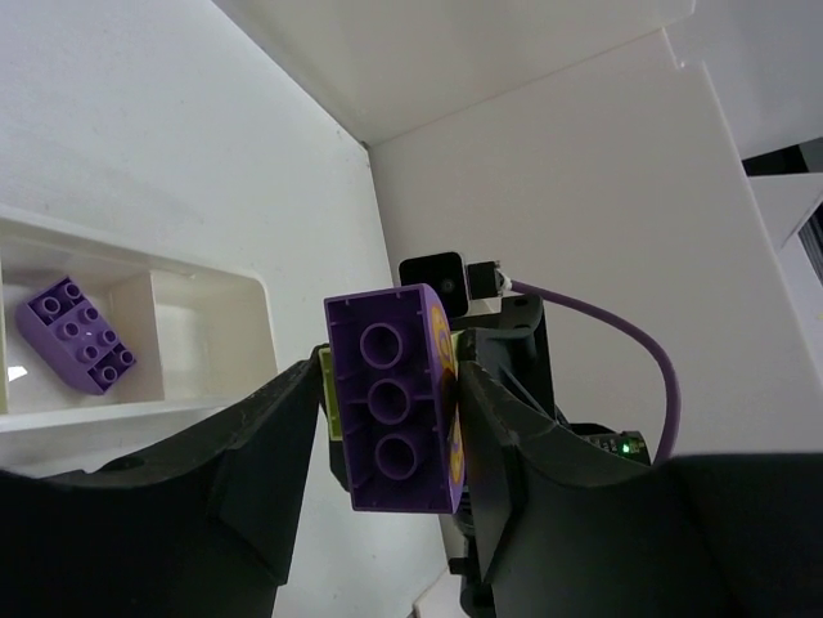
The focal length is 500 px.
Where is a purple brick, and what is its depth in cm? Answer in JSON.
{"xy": [58, 321], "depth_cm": 26.7}
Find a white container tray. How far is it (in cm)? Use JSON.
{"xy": [193, 321], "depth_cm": 38.6}
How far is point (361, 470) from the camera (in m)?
0.143
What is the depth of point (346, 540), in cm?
50.8
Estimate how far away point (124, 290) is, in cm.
31.2
